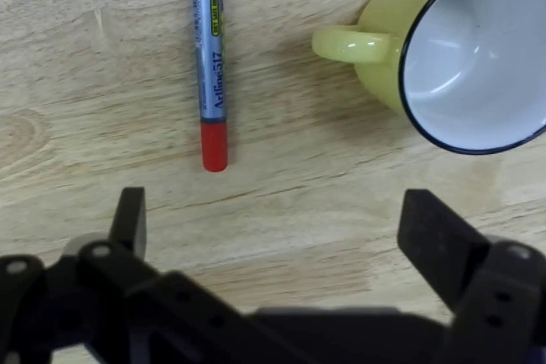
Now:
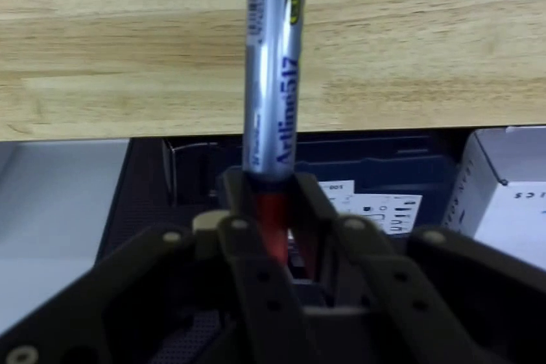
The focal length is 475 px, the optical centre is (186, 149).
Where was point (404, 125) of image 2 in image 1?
hidden
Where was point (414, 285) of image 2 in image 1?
on the gripper
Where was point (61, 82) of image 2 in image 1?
hidden
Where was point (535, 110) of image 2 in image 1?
out of view
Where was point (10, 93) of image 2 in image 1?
hidden
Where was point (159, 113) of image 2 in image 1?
hidden
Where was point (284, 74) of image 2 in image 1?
moved
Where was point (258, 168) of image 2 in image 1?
moved
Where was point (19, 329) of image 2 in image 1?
on the gripper
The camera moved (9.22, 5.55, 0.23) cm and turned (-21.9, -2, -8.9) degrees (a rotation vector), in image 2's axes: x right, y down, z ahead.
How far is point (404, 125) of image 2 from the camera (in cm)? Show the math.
Match in image 1: hidden, so can't triangulate
Depth by eye ~ 42.3 cm
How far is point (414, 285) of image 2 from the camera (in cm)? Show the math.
Match in image 1: it moves with the camera, so can't triangulate
Depth by eye ~ 9.4 cm
